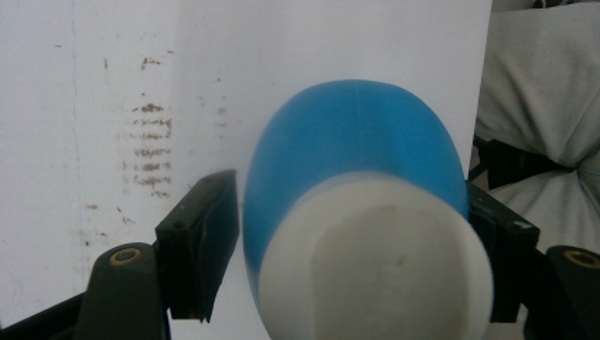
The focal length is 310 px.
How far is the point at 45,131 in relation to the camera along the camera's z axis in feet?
0.789

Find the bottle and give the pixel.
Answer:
(354, 149)

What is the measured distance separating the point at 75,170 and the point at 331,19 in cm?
22.9

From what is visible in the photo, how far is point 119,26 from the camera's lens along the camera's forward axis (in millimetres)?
226

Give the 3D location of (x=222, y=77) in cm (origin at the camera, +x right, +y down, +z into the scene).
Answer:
(-5.7, -6.8, 22.5)

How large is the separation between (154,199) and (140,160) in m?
0.032

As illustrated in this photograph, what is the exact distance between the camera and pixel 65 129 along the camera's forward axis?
0.239 metres

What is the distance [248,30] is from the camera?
220 mm

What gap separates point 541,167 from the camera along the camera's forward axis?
0.423 metres

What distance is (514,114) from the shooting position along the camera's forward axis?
35.0cm

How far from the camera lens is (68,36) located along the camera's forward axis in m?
0.229

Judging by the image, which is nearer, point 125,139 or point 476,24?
point 476,24

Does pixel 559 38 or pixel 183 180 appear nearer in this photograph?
pixel 183 180

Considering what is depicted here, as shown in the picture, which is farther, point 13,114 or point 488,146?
point 488,146

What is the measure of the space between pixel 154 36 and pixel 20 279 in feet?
0.769

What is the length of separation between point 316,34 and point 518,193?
0.344 m

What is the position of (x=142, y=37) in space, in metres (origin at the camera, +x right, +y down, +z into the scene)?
(-0.117, -0.098, 0.225)

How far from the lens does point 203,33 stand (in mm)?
222
